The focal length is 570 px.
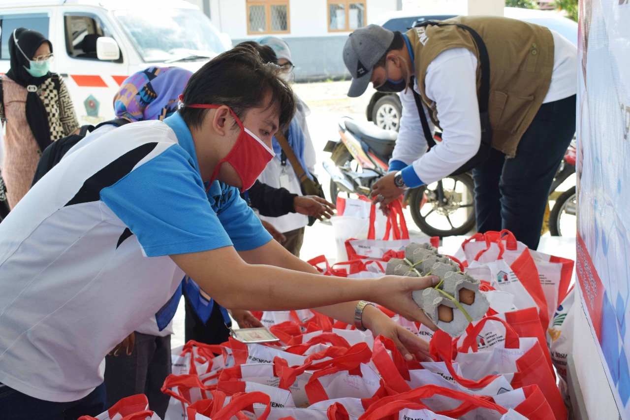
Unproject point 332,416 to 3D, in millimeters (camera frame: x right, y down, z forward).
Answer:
(38, 438, 1203)

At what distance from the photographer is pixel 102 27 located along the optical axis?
20.9ft

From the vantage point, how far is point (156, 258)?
123 cm

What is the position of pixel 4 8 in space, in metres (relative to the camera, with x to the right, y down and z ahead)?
(-3.71, -2.41, 6.77)

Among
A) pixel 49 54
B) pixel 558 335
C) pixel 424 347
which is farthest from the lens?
pixel 49 54

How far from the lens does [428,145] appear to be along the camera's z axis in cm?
281

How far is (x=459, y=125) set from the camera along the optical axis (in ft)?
7.59

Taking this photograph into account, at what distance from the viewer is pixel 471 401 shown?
118cm

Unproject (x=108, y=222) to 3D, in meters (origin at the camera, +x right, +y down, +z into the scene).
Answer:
(-0.41, 0.02, 1.13)

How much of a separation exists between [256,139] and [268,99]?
0.10m

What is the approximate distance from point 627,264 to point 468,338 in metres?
0.66

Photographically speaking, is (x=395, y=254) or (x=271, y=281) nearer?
(x=271, y=281)

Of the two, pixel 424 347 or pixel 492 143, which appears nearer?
pixel 424 347

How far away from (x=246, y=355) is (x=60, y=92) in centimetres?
336

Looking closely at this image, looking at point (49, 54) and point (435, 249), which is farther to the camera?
point (49, 54)

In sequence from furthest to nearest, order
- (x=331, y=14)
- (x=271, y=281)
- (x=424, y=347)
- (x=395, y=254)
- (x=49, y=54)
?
(x=331, y=14), (x=49, y=54), (x=395, y=254), (x=424, y=347), (x=271, y=281)

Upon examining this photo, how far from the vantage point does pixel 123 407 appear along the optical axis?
1.27 meters

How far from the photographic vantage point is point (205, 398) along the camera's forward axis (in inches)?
55.1

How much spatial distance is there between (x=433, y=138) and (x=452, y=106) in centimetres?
48

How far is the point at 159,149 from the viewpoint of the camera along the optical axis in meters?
1.11

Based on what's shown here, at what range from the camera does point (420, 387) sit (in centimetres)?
118

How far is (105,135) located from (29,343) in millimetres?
468

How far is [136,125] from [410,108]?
1.86m
